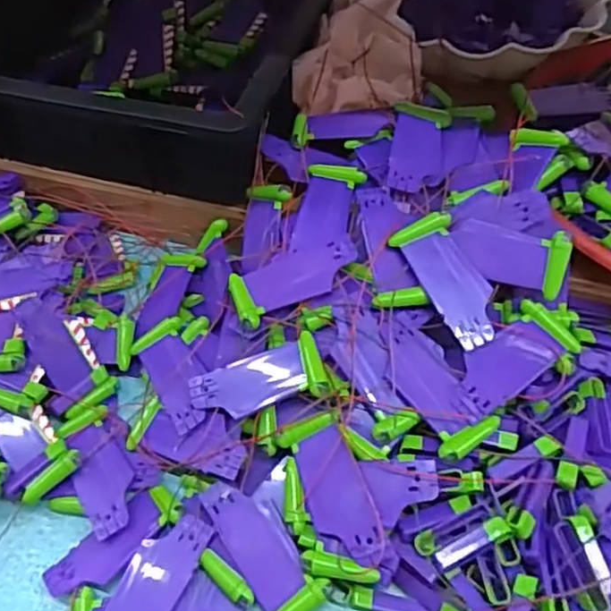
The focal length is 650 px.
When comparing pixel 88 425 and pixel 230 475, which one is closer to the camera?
pixel 230 475

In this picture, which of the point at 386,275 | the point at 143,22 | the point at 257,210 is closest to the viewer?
the point at 386,275

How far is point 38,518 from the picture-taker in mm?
423

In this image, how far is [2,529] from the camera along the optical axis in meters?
0.415

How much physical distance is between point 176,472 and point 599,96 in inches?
17.12

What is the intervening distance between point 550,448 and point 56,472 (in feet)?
1.005

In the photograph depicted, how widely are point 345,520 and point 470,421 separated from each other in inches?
3.71

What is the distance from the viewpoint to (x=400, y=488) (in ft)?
1.283

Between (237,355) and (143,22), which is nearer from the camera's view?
(237,355)

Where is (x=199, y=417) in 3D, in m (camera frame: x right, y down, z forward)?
(-0.070, 0.073, 0.424)

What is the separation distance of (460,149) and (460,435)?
0.684 ft

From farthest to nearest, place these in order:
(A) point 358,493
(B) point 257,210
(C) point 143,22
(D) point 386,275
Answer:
(C) point 143,22
(B) point 257,210
(D) point 386,275
(A) point 358,493

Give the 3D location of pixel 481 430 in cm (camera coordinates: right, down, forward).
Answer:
(10.3, 7.3, 40.2)

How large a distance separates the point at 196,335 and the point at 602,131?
342mm

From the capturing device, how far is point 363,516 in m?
0.385

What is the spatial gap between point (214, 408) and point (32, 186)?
283 mm

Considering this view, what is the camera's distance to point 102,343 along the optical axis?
46.8cm

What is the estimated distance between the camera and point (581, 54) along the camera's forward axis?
1.880ft

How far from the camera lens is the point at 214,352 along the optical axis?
0.447 metres

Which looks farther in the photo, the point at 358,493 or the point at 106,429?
the point at 106,429

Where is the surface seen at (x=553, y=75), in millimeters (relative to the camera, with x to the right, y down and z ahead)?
(208, -195, 553)

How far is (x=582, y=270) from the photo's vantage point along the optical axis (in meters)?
0.467

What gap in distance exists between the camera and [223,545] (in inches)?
15.61
